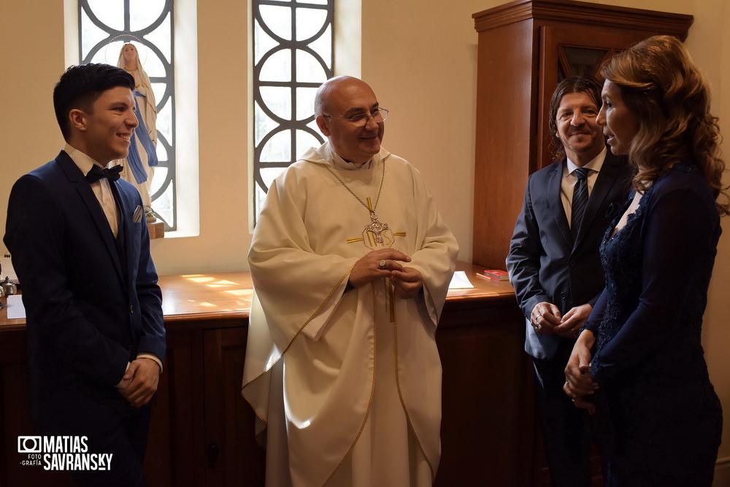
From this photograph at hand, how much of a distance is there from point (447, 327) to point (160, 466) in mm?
1405

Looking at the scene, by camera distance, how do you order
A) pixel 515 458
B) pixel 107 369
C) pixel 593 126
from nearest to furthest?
1. pixel 107 369
2. pixel 593 126
3. pixel 515 458

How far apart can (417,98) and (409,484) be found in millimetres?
2309

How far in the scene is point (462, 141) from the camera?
4379mm

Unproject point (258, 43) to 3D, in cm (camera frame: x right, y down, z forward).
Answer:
(-63, -119, 426)

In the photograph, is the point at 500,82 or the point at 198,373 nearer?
the point at 198,373

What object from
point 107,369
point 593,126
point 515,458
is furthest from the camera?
point 515,458

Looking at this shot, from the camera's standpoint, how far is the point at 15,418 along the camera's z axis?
2.74 m

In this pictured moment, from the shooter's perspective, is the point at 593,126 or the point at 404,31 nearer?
the point at 593,126

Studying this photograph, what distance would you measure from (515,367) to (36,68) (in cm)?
279

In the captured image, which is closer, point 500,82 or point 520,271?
point 520,271

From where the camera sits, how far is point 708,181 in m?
2.03

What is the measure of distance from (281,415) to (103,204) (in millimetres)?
1100

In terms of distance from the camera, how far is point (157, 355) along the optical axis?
250 centimetres

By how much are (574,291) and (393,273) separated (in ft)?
2.44

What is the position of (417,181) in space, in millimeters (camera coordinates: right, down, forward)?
(225, -267, 3074)

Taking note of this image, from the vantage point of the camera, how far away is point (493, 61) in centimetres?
397

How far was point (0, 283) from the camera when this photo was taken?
2.93 m

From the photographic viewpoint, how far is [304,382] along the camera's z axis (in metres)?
2.77

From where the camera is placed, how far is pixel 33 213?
2.19 meters

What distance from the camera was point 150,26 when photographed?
4.05 m

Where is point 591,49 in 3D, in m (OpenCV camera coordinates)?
(1.17, -1.00, 3.69)

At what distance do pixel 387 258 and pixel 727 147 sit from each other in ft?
7.39
